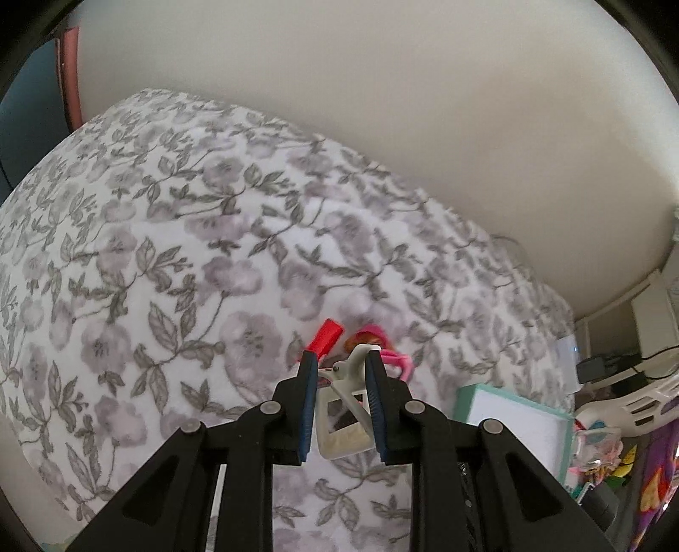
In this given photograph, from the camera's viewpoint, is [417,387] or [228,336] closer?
[228,336]

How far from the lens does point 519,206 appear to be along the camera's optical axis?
1.266 ft

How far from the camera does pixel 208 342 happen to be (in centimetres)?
22.0

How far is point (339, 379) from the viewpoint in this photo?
13.6cm

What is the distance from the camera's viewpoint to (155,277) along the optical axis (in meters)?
0.227

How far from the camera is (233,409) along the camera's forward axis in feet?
0.658

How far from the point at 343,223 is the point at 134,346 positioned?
283 millimetres

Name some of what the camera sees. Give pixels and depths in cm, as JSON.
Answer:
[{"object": "teal box", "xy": [509, 412], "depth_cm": 27.2}]

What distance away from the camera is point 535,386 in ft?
1.015

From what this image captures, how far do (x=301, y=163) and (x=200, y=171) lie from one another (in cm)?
15.4

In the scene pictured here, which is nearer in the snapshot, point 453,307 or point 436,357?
point 436,357

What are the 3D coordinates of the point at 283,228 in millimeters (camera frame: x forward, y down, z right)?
(289, -73, -63)

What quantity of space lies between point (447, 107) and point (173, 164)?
44.1cm

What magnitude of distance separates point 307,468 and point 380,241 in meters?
0.274

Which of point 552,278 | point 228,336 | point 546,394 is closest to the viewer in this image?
point 228,336

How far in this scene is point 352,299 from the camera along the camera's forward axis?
10.68 inches

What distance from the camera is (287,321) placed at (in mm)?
253

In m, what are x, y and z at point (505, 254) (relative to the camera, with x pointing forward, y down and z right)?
(0.422, -0.072, 0.320)
